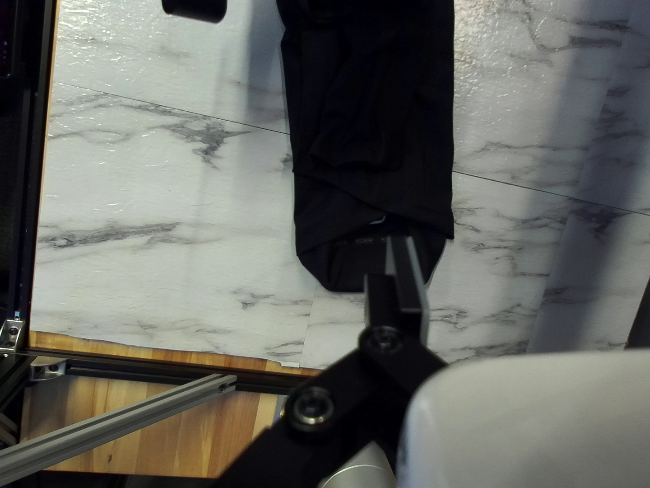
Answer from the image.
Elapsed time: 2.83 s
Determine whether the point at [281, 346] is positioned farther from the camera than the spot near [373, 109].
Yep
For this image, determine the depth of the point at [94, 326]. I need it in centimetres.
The depth is 54.9 centimetres.
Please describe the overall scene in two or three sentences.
A piece of black fabric lies on a white surface with grey marble-like veining, and a dark gripper extends towards its lower end. Metal framing and a section of wooden surface are visible at the lower left. A smooth white rounded object fills the lower right corner.
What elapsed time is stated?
2.83 s
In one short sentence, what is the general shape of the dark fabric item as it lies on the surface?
The dark fabric item has a long, roughly rectangular shape.
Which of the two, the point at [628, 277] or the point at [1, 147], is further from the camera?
The point at [1, 147] is the more distant one.
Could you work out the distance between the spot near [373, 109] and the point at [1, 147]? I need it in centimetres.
roughly 112.5 centimetres
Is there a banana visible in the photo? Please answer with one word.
No
